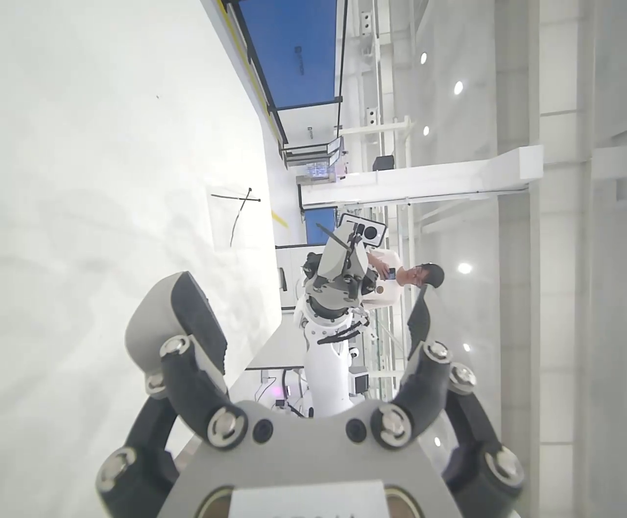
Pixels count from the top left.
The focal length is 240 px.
Which one is closer up, the spot at <464, 69> or the spot at <429, 57>? Tell me briefly.
The spot at <464, 69>, I think.
Given the spot at <422, 135> and the spot at <166, 25>, return the one closer to the camera. Tell me briefly.
The spot at <166, 25> is closer.
is the camera less than 3 m away from the spot at <422, 41>
no
What's the range from the camera to the spot at <369, 28>? Tell me briefly.
Roughly 4.17 m.
The spot at <85, 103> — depth? Tell me briefly.
The depth is 0.15 m.
Can you measure the spot at <422, 135> to the spot at <166, 25>? Tell me briefly.
It's about 5.28 m.
